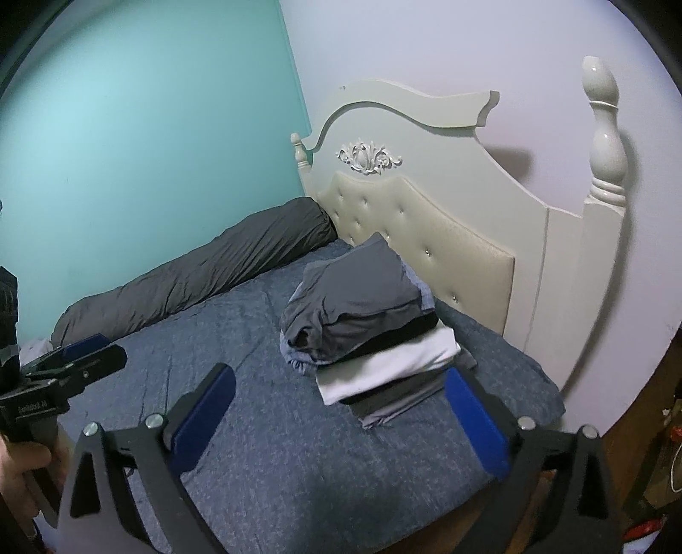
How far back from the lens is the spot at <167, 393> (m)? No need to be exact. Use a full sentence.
Along the camera's viewing axis, the spot at <167, 393> is 0.61 meters out.

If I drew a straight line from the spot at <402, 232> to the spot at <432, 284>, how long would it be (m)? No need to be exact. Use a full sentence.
The direct distance between the spot at <402, 232> and the spot at <432, 284> works out to 0.17 meters.

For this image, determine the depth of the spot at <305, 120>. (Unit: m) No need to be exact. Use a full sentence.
Along the camera's viewing axis, the spot at <305, 120> is 1.21 meters out.

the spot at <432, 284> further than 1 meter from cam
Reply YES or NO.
NO

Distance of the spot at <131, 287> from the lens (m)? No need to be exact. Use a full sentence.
In camera coordinates, the spot at <131, 287> has a depth of 1.00 meters.

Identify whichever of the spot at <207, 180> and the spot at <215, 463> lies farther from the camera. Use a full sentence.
Looking at the spot at <207, 180> and the spot at <215, 463>, the one further back is the spot at <207, 180>.

